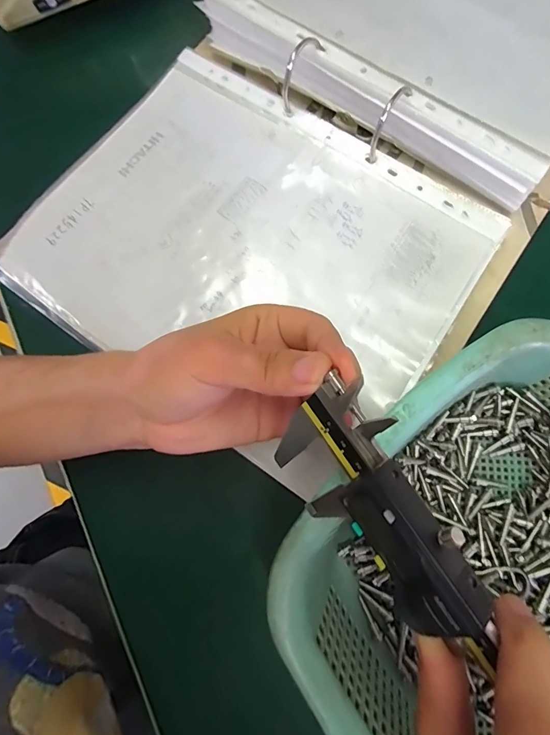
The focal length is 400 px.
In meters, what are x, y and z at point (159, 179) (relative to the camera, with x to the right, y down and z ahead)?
(-0.088, -0.150, 0.307)

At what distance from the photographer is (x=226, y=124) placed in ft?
0.99

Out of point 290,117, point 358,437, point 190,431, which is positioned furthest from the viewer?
point 290,117

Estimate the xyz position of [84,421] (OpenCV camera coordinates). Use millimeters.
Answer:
(-93, 23, 221)

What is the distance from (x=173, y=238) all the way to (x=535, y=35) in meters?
0.33

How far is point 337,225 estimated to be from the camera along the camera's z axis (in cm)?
28.1

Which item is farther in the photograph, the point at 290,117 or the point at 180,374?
the point at 290,117

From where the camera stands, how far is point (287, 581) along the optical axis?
205mm

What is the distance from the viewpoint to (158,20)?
378 mm

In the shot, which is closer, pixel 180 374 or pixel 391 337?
pixel 180 374

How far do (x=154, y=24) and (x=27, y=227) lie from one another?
260 mm

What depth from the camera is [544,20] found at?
0.25 meters

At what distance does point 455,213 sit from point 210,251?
186 millimetres

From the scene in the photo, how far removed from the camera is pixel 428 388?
205 millimetres

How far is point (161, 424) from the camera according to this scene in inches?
7.75

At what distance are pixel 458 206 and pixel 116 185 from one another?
0.863ft

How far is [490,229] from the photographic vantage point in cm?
25.9

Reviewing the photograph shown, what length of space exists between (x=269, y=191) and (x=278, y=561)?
0.24 meters

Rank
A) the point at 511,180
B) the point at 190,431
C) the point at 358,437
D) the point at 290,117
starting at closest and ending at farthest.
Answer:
the point at 358,437 < the point at 190,431 < the point at 511,180 < the point at 290,117

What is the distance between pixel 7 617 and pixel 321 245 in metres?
0.28

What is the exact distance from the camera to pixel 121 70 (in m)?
0.41

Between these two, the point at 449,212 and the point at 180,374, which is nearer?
the point at 180,374

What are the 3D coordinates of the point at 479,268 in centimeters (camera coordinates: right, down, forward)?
(14.7, -7.2, 25.7)
